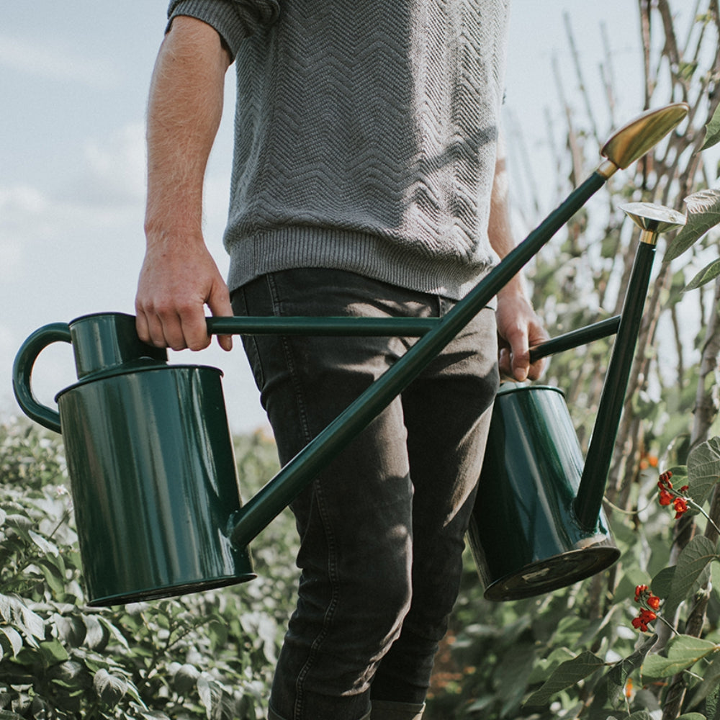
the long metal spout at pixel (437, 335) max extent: 2.3 ft.
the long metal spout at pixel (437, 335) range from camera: 4.8 ft.
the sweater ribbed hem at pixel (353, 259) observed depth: 5.2 ft.
